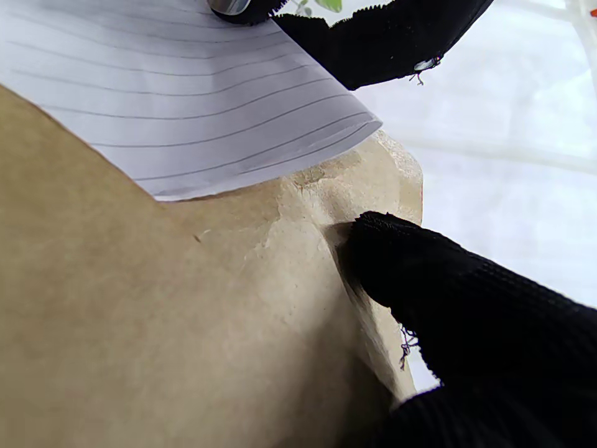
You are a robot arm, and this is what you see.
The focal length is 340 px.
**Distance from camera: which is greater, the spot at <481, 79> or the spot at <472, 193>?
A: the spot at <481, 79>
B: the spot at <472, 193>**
A

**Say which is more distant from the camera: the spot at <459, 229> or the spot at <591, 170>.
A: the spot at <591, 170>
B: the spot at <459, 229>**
A

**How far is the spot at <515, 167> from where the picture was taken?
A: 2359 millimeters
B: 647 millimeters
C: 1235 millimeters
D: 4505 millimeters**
B

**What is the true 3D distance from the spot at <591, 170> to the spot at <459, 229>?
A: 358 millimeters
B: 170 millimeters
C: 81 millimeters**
A

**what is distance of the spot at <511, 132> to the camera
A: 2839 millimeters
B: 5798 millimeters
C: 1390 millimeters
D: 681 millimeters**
D

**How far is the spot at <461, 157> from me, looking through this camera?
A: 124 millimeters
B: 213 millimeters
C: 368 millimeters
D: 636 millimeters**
D

